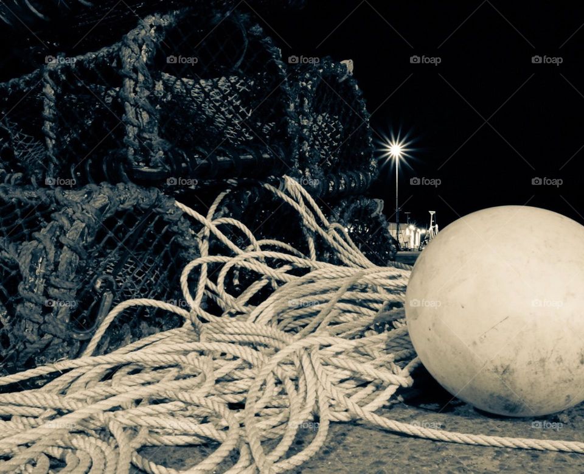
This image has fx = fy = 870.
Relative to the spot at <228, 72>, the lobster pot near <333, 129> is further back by 0.33m.
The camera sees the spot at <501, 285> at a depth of 1.59m.
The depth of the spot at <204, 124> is 2.17m.
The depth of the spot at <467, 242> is 1.65m.
